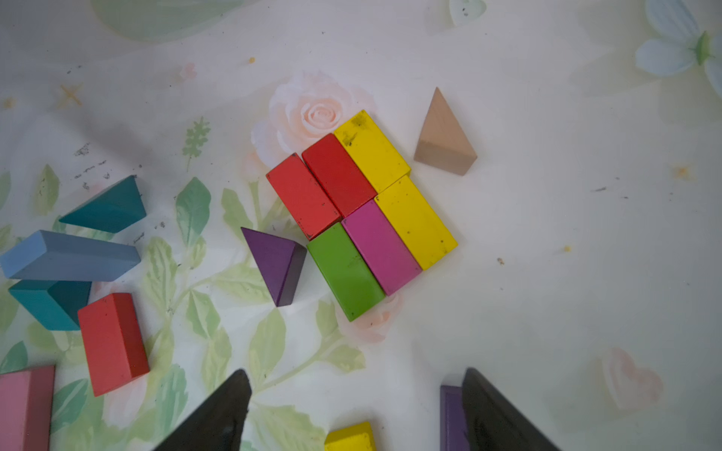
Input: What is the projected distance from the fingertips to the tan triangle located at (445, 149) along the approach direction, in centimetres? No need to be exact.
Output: 12
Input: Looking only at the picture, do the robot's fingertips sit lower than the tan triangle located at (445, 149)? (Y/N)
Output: Y.
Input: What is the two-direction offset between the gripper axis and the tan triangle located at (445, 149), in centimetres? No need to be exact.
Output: right 6; up 6
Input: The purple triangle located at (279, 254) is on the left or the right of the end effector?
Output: left
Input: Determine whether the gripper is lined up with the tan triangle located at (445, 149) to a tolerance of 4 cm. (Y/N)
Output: N.
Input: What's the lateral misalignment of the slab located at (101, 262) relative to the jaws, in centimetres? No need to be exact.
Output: left 18
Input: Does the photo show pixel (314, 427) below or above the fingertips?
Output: Below.
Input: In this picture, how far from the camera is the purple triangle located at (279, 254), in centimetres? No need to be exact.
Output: 17
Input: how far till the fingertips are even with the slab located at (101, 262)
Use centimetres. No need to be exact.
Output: 9
